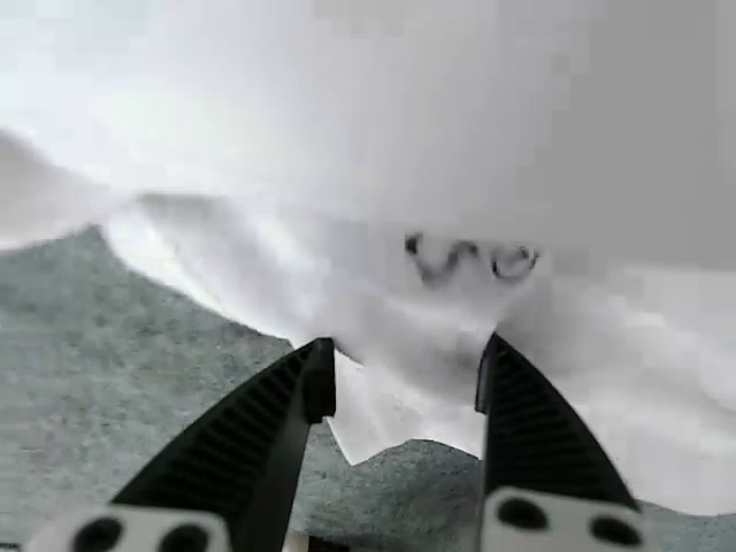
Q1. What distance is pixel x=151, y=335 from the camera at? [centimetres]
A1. 14.4

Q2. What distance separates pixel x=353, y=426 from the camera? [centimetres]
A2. 16.0

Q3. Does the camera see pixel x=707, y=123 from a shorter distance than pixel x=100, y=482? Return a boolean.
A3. true

